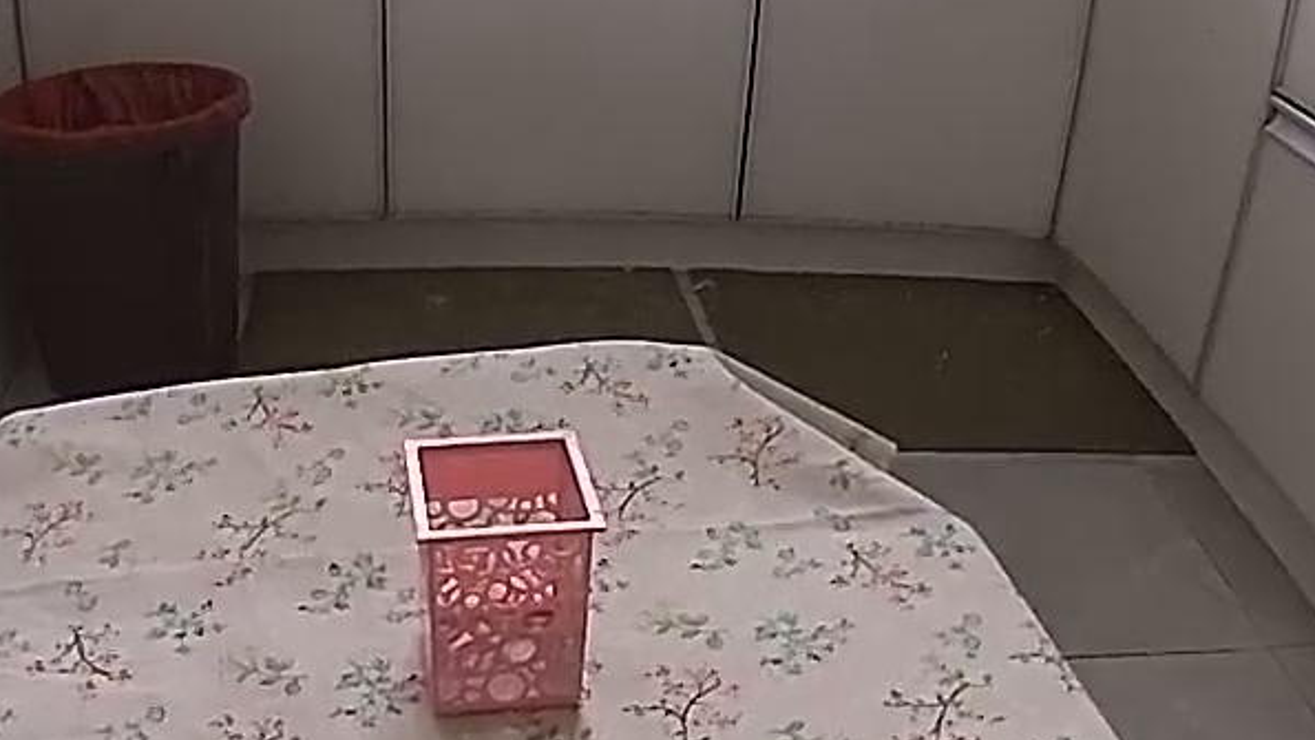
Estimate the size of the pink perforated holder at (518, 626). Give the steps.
Real size ≈ 12.4 cm
Opposite edges: (498, 437), (524, 709)
Size in the image = √((524 − 498)² + (709 − 437)²) = 273 px
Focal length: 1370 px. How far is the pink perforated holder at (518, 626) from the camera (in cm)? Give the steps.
Depth = focal length × real size / size in the image = 1370 × 12.4 / 273 = 62.2 cm
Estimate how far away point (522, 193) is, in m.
1.511
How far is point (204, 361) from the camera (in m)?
1.354
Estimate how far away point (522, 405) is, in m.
0.810
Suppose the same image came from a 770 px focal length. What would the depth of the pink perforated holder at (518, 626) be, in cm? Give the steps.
Depth = focal length × real size / size in the image = 770 × 12.4 / 273 = 35.0 cm
